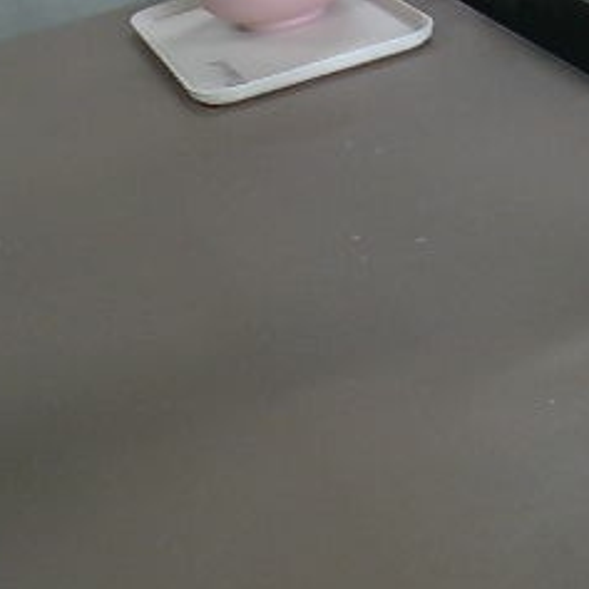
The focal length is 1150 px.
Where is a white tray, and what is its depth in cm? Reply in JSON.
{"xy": [227, 63], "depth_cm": 101.9}
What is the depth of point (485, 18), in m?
1.001
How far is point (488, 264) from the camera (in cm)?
66.1
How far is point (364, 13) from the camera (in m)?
1.058
